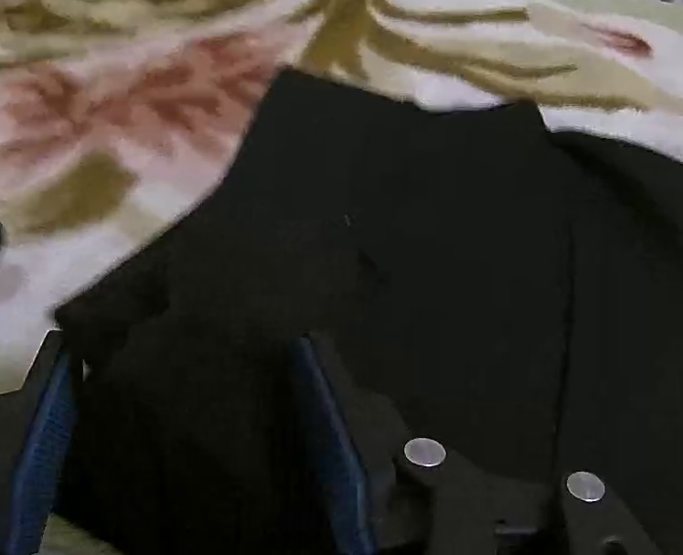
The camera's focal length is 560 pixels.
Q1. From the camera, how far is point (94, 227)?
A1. Somewhere near 0.214 metres.

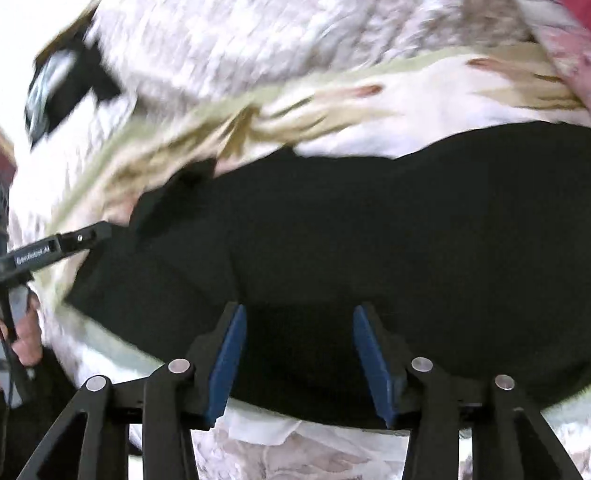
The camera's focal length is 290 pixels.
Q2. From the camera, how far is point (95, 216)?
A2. Somewhere near 0.403 metres.

